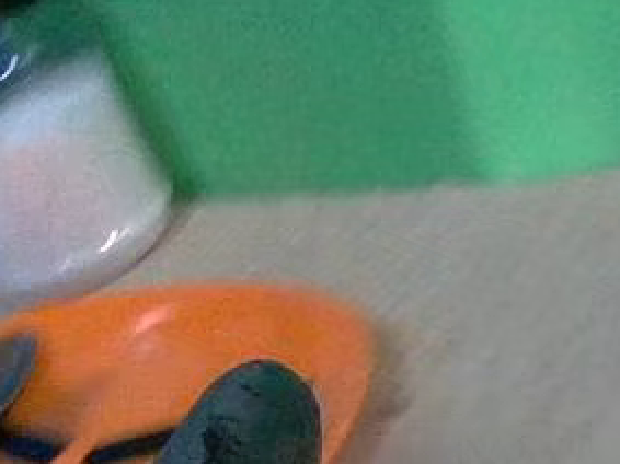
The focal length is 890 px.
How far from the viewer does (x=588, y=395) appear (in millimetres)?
292

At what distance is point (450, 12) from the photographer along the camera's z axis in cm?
40.1

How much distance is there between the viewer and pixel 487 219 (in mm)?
411

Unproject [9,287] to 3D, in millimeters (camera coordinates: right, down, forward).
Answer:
(-155, 31, 493)

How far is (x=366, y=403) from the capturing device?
1.068 ft

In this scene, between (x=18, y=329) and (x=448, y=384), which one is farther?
(x=18, y=329)

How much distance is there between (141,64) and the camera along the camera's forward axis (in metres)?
0.508

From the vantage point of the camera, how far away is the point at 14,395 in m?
0.398

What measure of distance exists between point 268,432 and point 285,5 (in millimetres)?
379

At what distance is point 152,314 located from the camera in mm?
412

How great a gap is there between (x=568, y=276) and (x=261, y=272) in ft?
0.511

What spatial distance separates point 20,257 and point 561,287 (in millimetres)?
281

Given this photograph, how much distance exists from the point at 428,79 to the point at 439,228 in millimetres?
70

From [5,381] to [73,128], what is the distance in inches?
5.46

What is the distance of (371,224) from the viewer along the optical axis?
1.464 feet

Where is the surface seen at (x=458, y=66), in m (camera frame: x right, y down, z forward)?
(0.069, -0.076, 0.413)

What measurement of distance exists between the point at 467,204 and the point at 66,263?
210 mm

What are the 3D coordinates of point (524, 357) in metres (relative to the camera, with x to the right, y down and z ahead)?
(0.079, 0.046, 0.320)

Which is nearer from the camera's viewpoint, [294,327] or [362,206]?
[294,327]

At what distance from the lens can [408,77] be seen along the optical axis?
0.429 metres
